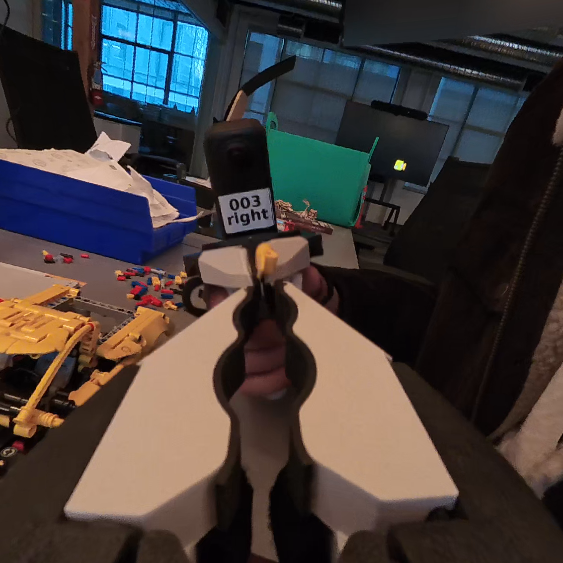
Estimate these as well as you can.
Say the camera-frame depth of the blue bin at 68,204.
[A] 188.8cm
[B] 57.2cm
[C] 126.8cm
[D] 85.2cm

[B]

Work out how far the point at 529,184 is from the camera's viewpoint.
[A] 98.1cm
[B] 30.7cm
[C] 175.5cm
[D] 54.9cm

[B]

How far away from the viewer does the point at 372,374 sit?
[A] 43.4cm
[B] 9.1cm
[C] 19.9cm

[B]

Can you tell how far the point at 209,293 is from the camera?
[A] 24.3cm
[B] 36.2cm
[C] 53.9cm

[A]

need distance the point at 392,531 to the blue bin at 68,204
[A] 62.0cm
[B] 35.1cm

[A]

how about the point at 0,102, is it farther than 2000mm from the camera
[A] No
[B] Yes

[B]

